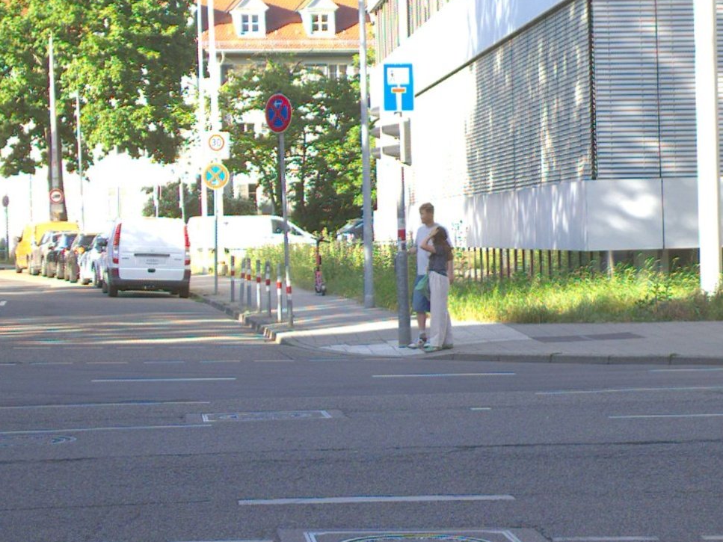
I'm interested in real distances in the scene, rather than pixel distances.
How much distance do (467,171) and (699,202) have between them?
24.6 m

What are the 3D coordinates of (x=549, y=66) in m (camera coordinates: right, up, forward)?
(3.66, 3.96, 49.93)

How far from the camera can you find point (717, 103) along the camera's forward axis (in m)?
42.2

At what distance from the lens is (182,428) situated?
755 inches

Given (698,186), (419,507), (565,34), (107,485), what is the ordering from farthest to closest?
(565,34)
(698,186)
(107,485)
(419,507)

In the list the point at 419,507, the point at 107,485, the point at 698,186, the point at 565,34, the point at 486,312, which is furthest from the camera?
the point at 565,34

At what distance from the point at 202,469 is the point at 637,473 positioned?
2.74 meters

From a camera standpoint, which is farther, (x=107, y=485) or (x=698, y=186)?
(x=698, y=186)

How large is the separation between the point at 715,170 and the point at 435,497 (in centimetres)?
2884

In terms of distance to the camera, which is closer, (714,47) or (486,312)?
(486,312)

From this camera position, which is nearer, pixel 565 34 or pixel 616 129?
pixel 616 129

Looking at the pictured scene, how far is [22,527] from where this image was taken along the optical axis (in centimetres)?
1311

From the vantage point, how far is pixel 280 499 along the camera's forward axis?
14.0 meters

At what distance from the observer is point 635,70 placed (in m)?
42.1

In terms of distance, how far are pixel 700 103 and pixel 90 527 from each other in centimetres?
3028

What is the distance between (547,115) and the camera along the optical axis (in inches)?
1982

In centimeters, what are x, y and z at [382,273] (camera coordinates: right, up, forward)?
(42, -6, 5175)

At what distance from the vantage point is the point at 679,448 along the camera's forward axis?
54.9ft

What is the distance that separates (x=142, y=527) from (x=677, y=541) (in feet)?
8.91

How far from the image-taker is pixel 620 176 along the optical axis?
4193cm

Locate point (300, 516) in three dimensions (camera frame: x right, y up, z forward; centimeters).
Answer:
(-31, -126, 1326)

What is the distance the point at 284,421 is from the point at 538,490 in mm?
5541

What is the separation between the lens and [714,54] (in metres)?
42.2
